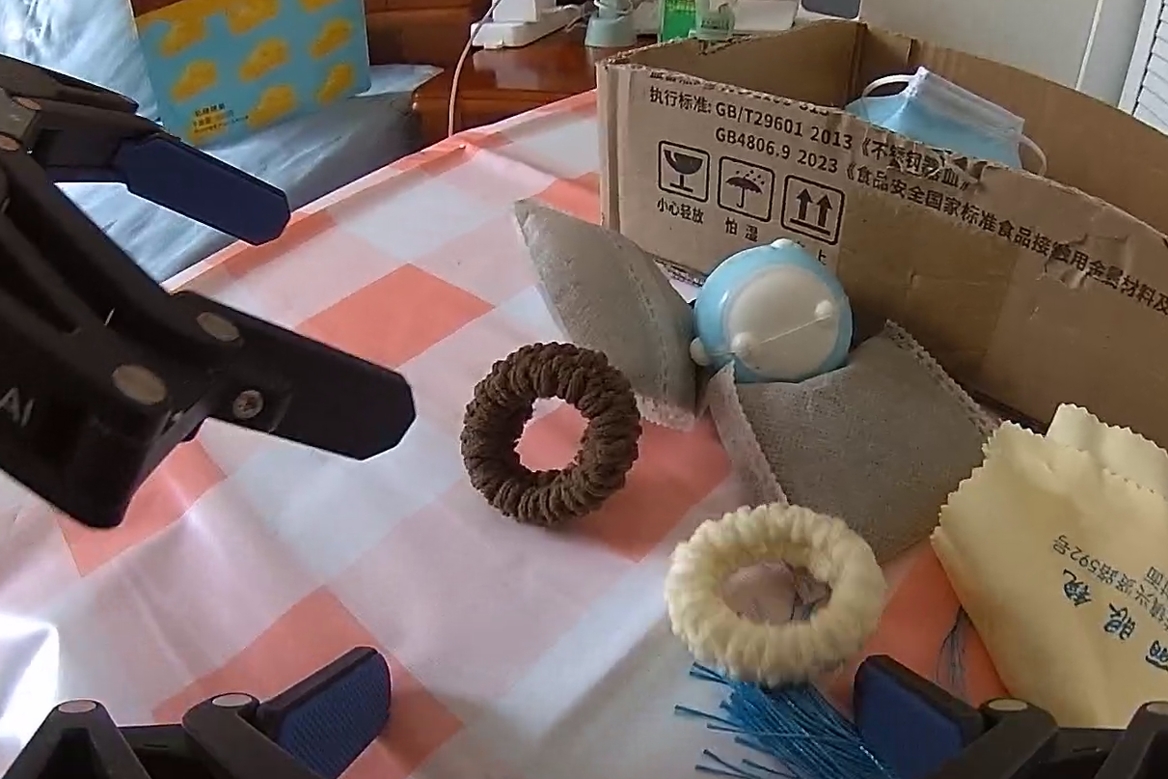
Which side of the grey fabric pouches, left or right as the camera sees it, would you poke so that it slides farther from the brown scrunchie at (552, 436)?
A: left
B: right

A: left

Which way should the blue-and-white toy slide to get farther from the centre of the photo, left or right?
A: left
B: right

B: right

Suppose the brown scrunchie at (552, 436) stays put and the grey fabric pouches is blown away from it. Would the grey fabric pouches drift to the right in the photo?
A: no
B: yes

B: yes

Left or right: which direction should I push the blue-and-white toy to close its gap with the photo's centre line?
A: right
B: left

B: left

